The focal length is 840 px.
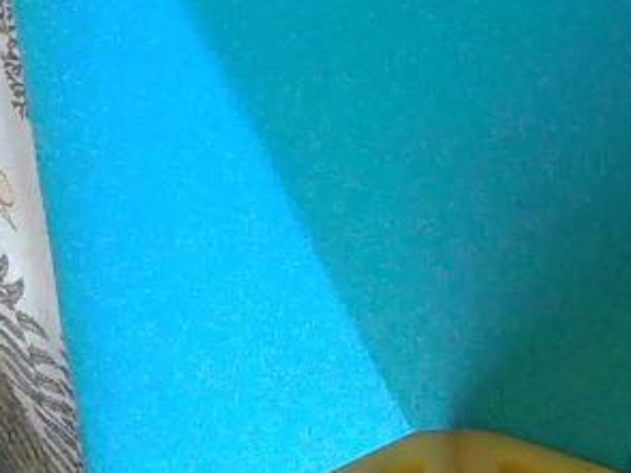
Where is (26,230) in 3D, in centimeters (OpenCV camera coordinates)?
(-5.0, -0.2, 15.8)

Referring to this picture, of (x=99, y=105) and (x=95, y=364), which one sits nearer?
(x=99, y=105)

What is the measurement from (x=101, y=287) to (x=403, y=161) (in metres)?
0.075

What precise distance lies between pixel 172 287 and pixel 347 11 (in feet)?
0.194

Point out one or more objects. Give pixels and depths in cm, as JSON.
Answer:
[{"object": "sheet", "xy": [368, 22], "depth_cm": 8.0}]

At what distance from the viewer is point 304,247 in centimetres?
10.0

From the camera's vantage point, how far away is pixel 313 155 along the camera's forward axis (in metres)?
0.093

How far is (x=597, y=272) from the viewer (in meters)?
0.071

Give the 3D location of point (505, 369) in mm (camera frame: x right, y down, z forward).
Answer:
(19, 13, 84)

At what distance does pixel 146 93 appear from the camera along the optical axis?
0.113 m

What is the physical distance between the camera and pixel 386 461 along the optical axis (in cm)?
8.3

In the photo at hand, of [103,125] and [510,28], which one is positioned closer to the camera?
[510,28]

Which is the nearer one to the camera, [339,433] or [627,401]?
[627,401]

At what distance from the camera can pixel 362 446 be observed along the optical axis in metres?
0.107

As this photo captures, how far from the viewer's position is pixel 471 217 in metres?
0.080

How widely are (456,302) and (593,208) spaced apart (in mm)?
21

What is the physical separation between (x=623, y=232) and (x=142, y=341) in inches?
3.55

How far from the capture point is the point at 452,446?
85 mm
